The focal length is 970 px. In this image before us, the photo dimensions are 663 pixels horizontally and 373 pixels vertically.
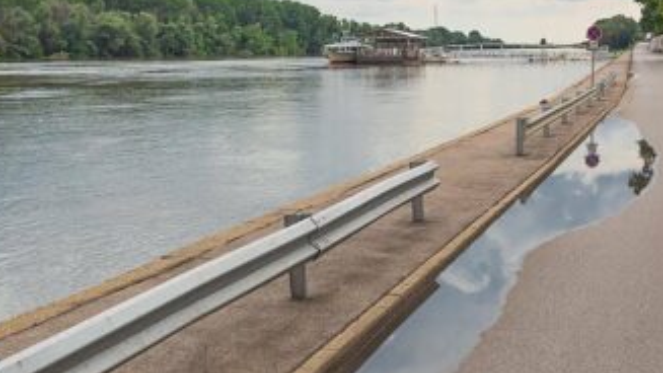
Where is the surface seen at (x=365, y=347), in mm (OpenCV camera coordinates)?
(237, 1083, 6590)

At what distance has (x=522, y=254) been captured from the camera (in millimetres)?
9222

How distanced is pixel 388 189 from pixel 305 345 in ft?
9.24

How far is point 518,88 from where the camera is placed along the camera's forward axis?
2464 inches

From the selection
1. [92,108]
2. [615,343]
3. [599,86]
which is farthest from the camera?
[92,108]

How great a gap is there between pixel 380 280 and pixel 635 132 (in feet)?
48.0

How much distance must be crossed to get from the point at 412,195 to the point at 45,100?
39100mm

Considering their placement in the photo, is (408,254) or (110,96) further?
(110,96)

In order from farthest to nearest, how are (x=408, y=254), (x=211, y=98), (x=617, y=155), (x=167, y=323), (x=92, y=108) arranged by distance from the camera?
(x=211, y=98), (x=92, y=108), (x=617, y=155), (x=408, y=254), (x=167, y=323)

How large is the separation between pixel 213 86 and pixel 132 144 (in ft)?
128

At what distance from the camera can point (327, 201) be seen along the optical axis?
1247cm

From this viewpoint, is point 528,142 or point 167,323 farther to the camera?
point 528,142

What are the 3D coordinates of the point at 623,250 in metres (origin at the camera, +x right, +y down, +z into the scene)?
(2.79, 0.62, 9.12)

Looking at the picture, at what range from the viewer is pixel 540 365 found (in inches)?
232

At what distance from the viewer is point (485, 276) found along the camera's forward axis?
8.41m

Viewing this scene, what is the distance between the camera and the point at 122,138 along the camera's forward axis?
26732 millimetres

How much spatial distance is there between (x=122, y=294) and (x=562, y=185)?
7.73 meters

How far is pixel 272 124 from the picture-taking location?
31771mm

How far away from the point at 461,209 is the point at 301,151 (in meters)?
12.4

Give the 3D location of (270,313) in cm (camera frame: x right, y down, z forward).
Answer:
(-43, 92, 715)

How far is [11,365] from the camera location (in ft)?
13.3

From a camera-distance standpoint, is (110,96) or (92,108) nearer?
(92,108)

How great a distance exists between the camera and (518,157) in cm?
1638
